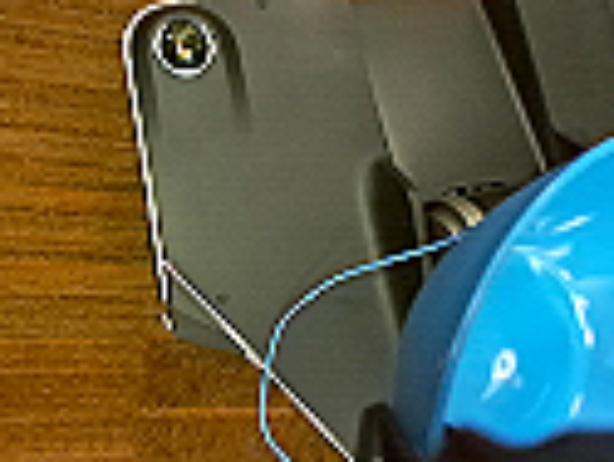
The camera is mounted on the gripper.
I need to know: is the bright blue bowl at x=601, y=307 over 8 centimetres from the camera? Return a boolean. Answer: true
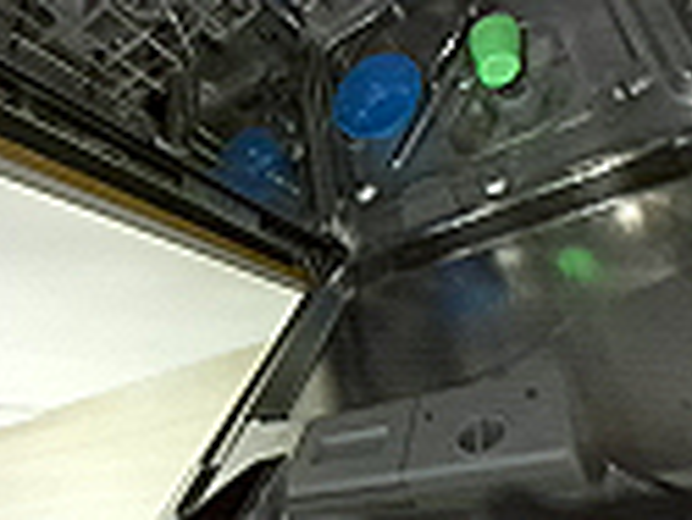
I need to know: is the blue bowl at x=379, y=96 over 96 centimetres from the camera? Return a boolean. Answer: false
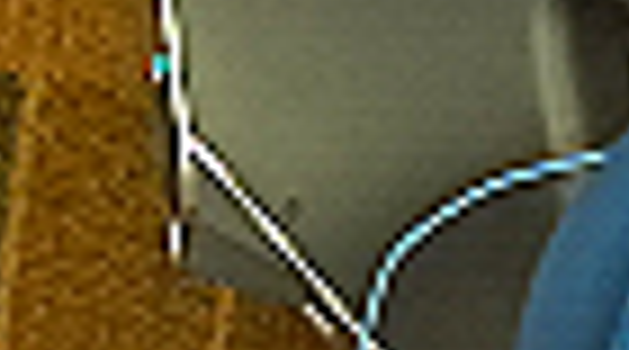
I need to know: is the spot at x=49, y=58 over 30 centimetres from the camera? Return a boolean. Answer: true
